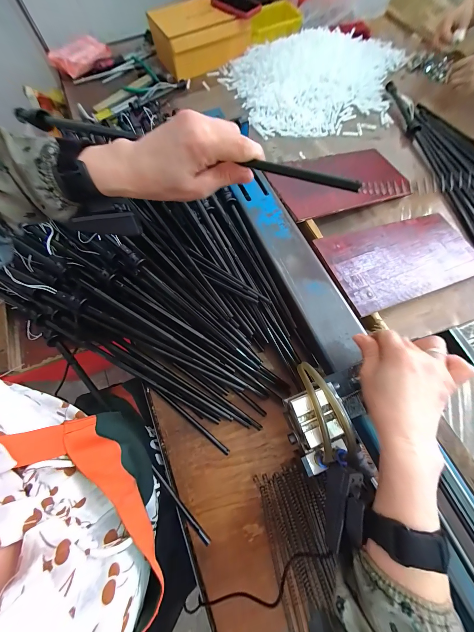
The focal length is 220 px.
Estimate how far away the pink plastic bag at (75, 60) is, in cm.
77.8
